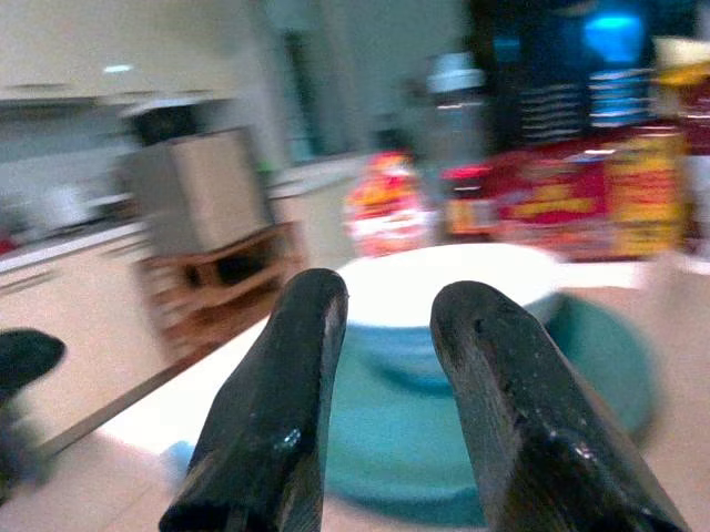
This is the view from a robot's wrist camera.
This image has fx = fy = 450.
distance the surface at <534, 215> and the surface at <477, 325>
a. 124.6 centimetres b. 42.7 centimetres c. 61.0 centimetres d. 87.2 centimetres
b
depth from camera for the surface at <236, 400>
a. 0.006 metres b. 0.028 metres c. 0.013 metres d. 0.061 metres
d
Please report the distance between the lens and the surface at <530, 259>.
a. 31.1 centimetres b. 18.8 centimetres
a
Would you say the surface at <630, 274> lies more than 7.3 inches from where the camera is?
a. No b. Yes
b
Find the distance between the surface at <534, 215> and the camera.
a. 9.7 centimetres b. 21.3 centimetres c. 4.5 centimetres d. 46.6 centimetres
d
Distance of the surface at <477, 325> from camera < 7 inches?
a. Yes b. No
a
